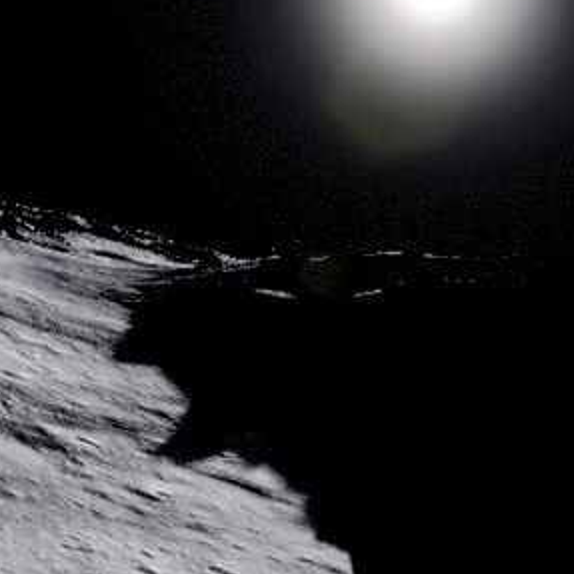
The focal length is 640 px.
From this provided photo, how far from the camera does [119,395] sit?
83.8 feet

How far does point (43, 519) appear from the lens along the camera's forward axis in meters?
13.0

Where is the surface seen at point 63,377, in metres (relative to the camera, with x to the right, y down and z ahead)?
(-9.15, 3.91, 25.88)

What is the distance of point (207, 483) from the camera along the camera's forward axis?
58.0 ft

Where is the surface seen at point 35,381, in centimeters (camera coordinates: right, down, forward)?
(-952, 377, 2393)

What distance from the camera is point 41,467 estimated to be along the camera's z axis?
1573 centimetres

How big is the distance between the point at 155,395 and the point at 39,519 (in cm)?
1442

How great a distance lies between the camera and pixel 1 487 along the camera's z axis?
13908 millimetres

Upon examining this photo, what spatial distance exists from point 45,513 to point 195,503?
4006 millimetres

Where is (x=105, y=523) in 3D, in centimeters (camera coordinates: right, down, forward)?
(-400, 529, 1357)

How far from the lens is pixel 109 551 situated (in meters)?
12.3

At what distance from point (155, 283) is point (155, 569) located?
52.4 meters

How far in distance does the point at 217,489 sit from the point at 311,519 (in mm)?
2774

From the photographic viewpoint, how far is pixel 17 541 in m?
11.7

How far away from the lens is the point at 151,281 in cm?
6617

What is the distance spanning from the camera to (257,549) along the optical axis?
1404 centimetres
